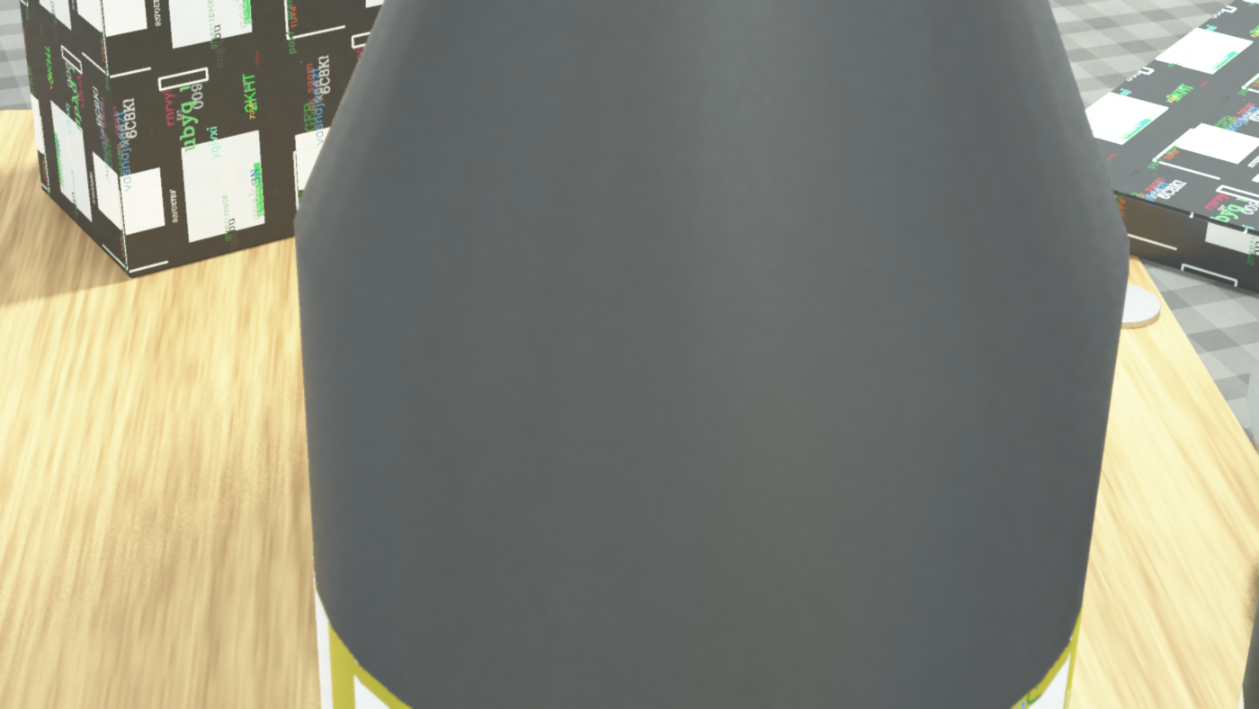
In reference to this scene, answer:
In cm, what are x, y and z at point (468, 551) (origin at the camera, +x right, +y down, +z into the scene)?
(-1.3, 1.6, 19.3)

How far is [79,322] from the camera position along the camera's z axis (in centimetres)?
57.4

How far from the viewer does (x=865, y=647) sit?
0.635 ft

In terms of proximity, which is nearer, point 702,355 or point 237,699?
point 702,355

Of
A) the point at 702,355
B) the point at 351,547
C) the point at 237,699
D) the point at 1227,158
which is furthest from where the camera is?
the point at 1227,158

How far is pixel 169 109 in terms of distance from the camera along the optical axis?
0.579 metres

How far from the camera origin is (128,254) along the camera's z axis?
59.0cm

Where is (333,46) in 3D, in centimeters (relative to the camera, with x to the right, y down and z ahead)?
(-7.6, -7.9, 59.8)

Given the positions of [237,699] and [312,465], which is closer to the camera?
[312,465]

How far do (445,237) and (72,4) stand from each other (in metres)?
0.415

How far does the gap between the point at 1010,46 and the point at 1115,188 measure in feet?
1.433

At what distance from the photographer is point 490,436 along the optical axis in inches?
7.34

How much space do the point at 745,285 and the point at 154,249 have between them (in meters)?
0.435

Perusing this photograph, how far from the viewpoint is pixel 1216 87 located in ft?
2.210

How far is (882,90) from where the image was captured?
7.08 inches

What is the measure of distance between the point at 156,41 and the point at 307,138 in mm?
52

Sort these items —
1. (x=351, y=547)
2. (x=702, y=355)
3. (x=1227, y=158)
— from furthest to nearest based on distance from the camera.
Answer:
(x=1227, y=158)
(x=351, y=547)
(x=702, y=355)

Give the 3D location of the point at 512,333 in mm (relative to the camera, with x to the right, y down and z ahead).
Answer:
(-9, -2, 183)

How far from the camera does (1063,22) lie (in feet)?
2.499

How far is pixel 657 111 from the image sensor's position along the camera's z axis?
178mm

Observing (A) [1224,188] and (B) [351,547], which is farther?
(A) [1224,188]

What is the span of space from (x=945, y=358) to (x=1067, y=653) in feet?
0.152

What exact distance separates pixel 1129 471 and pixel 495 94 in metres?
0.365
